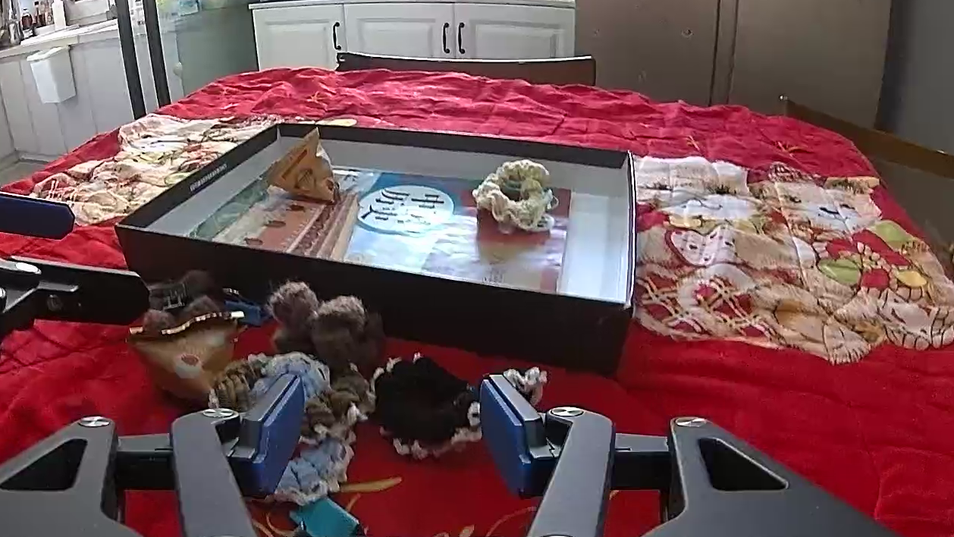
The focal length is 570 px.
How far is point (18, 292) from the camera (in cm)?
14.0
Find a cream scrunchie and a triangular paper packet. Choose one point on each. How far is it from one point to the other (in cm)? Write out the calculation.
Cream scrunchie: pixel (516, 196), depth: about 41.0 cm
Triangular paper packet: pixel (307, 178), depth: about 42.7 cm
Gap across the image: about 15.6 cm
Depth gap = 42.7 - 41.0 = 1.7 cm
Distance = sqrt(gap across the image^2 + depth gap^2) = sqrt(15.6^2 + 1.7^2) = 15.7 cm
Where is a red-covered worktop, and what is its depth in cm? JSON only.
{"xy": [776, 417], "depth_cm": 21.5}
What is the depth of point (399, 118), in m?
0.632
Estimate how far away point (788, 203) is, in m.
0.398
